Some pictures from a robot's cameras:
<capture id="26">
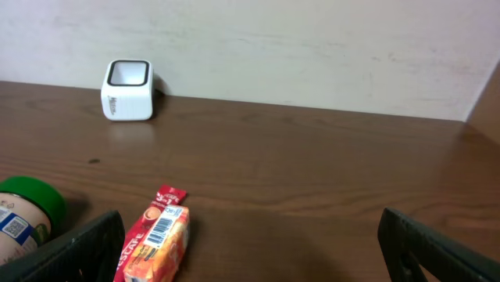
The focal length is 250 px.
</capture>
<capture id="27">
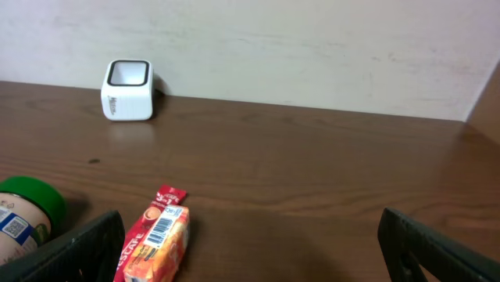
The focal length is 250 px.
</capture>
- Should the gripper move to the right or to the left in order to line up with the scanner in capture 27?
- left
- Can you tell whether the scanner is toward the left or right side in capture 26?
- left
